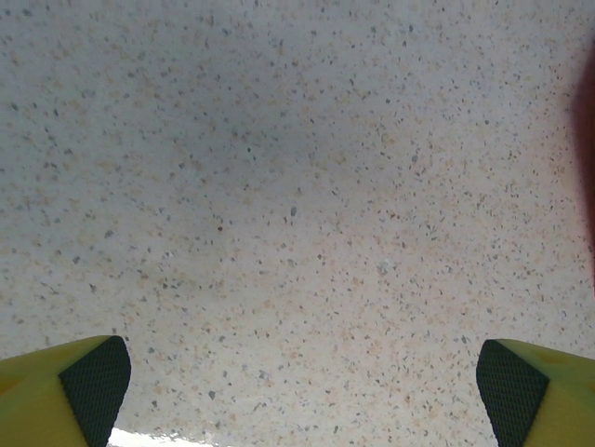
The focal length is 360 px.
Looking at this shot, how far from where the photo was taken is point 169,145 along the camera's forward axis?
0.188 metres

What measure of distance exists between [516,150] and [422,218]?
0.090 m

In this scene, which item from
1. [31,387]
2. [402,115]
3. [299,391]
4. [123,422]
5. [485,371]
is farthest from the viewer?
[402,115]

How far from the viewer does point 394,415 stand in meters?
0.213

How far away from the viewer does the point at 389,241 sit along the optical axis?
0.218 metres

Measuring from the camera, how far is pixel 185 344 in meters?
0.185

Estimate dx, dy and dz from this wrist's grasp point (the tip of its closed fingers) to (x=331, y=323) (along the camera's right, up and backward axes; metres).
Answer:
(0.018, -0.023, -0.113)

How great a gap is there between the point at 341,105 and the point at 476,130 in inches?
3.79

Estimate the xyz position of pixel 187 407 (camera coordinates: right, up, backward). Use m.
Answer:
(-0.056, -0.094, -0.183)

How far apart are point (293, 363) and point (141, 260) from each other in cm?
9.8

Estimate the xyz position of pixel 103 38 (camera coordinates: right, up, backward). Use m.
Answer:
(-0.099, 0.094, -0.183)

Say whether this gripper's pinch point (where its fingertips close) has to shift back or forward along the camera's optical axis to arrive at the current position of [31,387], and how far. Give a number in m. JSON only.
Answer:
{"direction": "back", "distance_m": 0.027}

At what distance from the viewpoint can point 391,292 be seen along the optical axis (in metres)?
0.216

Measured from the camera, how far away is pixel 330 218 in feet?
0.686

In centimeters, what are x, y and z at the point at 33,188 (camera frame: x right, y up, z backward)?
(-12.6, 1.6, -17.1)

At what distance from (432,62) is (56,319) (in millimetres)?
260

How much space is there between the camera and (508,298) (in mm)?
238

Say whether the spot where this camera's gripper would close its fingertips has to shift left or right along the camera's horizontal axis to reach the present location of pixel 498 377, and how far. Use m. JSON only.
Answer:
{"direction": "right", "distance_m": 0.046}

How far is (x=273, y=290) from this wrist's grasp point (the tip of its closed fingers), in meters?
0.106

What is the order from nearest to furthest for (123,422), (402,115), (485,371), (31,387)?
(31,387)
(485,371)
(123,422)
(402,115)

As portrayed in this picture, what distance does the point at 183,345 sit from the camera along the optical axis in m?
0.184

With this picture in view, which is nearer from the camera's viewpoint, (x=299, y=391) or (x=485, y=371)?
(x=485, y=371)

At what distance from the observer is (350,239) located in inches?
8.33

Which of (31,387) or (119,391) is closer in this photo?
(31,387)

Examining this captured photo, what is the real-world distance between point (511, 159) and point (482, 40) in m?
0.084

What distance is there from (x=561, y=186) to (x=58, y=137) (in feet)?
1.040

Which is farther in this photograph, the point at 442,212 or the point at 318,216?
the point at 442,212
